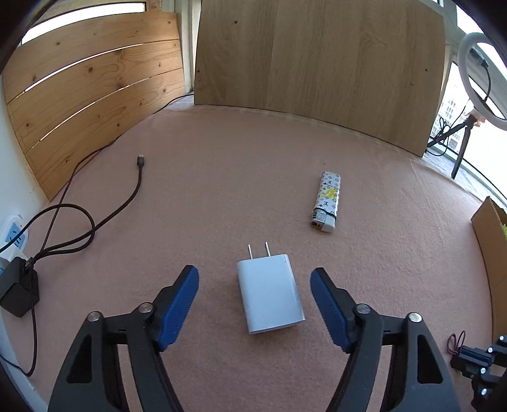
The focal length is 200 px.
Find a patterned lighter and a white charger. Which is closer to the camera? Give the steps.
Patterned lighter: at (326, 203), depth ~ 17.9 cm
White charger: at (269, 293), depth ~ 11.0 cm
Depths: 11.0 < 17.9
Closer: white charger
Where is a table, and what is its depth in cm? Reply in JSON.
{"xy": [222, 177], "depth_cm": 21.3}
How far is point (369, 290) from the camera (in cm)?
13.2
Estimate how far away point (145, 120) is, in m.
0.339
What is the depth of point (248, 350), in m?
0.104
